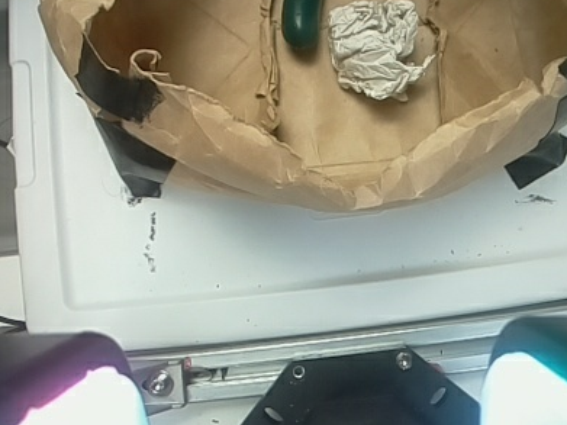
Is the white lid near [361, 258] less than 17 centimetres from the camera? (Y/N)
N
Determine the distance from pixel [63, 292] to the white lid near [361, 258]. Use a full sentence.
Pixel [63, 292] and the white lid near [361, 258] are 18.5 centimetres apart.
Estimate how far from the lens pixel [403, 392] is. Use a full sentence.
From the viewpoint of this photo, pixel [403, 392] is 25.3 centimetres away.
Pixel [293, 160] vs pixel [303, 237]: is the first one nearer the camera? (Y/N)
Y
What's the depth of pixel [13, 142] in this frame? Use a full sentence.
The estimated depth of pixel [13, 142] from the camera is 30.8 centimetres.
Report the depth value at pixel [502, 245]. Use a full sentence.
In camera coordinates, pixel [502, 245] has a depth of 28.4 centimetres.
